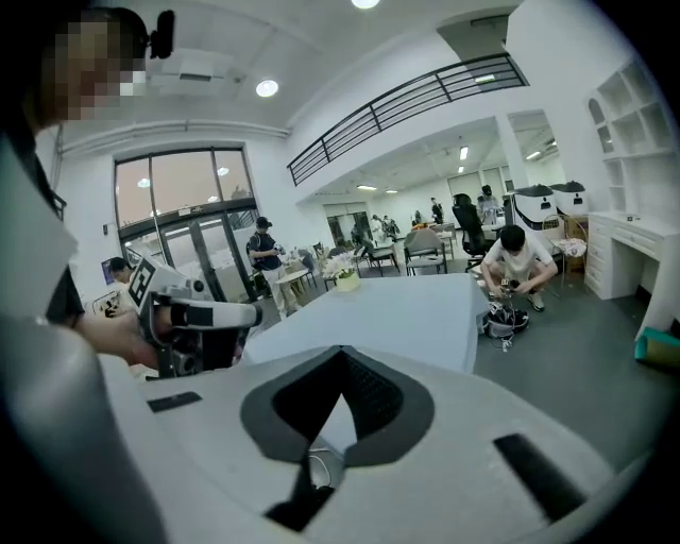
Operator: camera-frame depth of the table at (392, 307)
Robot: Estimated at 55 centimeters.
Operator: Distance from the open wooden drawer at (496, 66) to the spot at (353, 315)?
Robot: I don't see the open wooden drawer anywhere in the frame.
